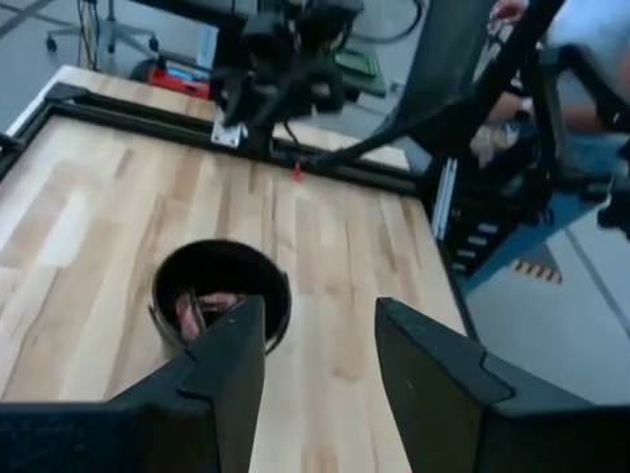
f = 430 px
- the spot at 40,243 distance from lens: 532 mm
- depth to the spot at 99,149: 696 mm
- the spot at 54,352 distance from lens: 447 mm
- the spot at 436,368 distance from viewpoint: 74 mm
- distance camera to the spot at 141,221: 617 mm
